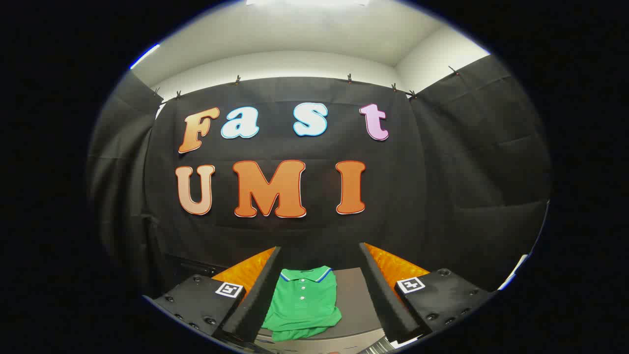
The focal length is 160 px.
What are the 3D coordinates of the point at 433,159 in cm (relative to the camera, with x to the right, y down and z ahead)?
(81.0, -15.8, 89.5)

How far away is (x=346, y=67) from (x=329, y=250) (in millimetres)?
1632

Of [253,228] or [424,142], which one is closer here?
[253,228]

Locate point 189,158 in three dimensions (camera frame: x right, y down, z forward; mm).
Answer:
(-803, -150, 728)

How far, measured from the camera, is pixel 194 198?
71.4cm

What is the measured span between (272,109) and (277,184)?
20.62 inches

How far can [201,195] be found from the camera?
2.372 ft

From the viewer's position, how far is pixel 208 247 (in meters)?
0.686

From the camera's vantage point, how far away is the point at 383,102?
0.988 meters

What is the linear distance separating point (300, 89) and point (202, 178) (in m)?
0.891

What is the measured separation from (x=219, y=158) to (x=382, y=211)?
1.009 metres

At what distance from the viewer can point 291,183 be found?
80.6cm

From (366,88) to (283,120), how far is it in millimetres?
713

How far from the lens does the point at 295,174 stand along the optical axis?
81.4cm

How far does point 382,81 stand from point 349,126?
0.789 meters

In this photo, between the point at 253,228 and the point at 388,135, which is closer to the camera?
the point at 253,228

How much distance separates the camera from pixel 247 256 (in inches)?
28.18

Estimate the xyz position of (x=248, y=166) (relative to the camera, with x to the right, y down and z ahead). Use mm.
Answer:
(-375, -74, 781)

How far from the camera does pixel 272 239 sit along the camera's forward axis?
758mm

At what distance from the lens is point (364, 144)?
0.907 meters
